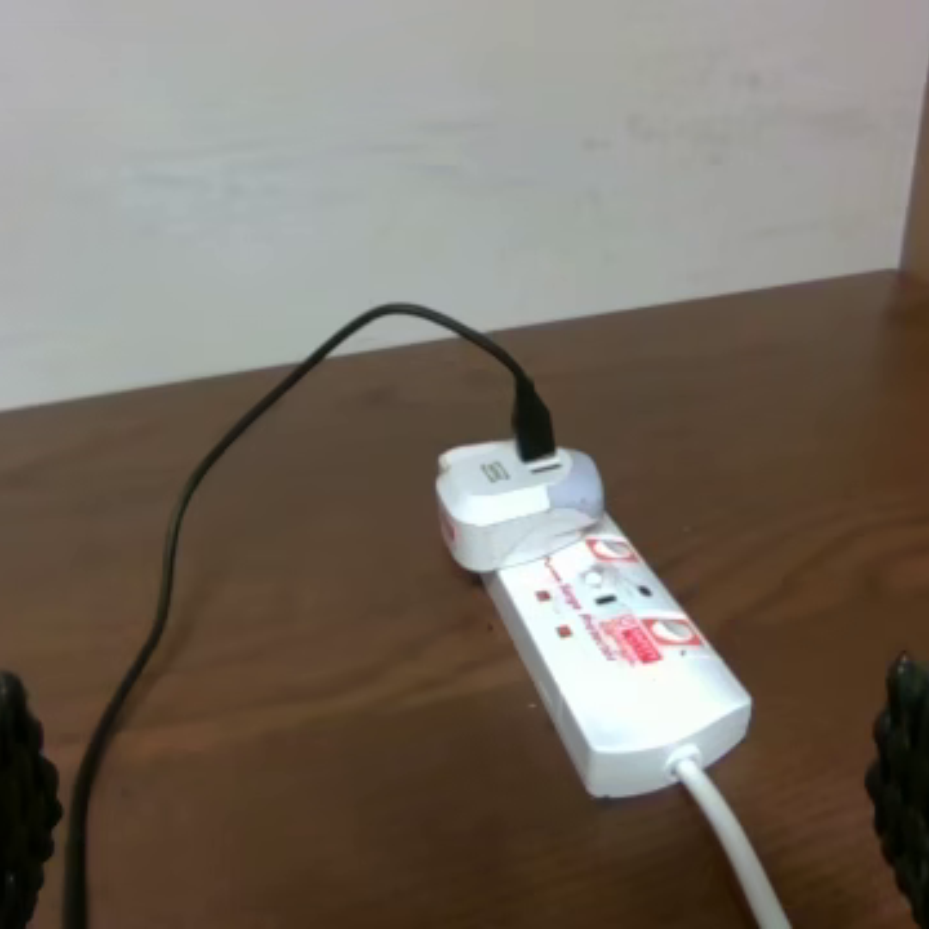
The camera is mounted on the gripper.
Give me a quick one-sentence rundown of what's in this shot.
A white surge protector with a charger adapter and a black cable plugged into it sits on a brown wood-grain surface in front of a pale wall, with dark gripper fingers at the left and right edges.

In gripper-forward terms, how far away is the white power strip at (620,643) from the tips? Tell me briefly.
The white power strip at (620,643): 18.0 cm.

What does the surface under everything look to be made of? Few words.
Brown wood or wood-look laminate

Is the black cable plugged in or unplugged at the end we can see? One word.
Plugged

